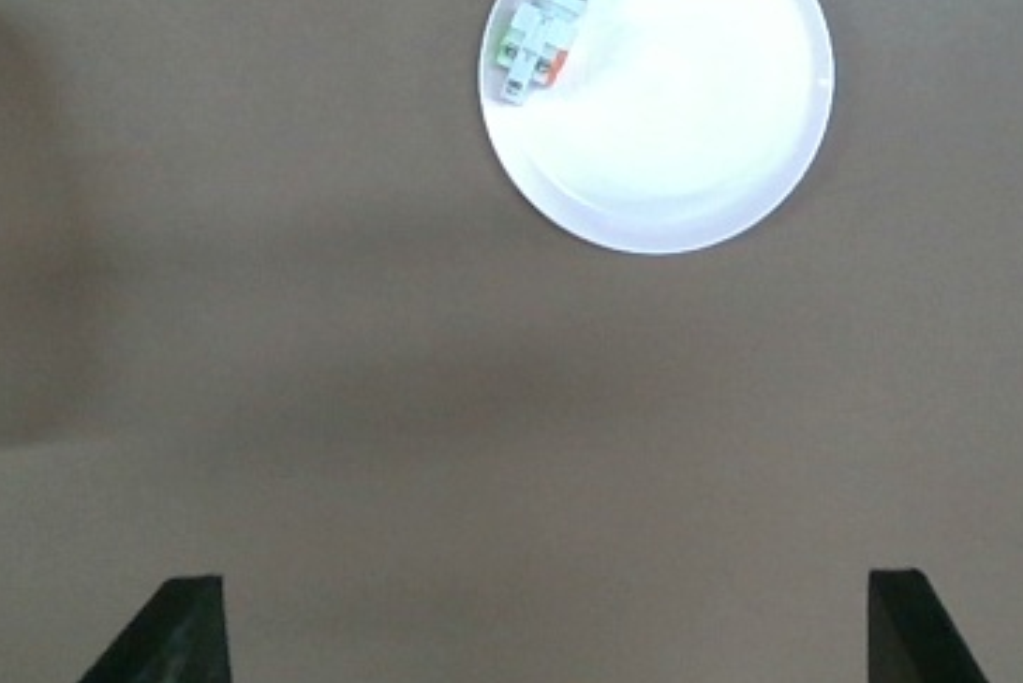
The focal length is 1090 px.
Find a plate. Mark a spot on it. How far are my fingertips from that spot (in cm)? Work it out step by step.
Where the fingertips would meet: pixel (547, 594), depth ≈ 16.4 cm
Plate: pixel (684, 116), depth ≈ 58.2 cm
Ahead = object depth − fingertip depth = 58.2 − 16.4 = 41.8 cm
Right of the fingertips ≈ 4.6 cm
Down from the fingertips ≈ -10.3 cm
Straight-line distance = √(ahead² + right² + down²) = √(41.8² + 4.6² + (-10.3)²) = 43.3 cm
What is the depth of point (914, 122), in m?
0.580
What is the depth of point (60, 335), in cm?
61.5
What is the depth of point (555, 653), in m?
0.626
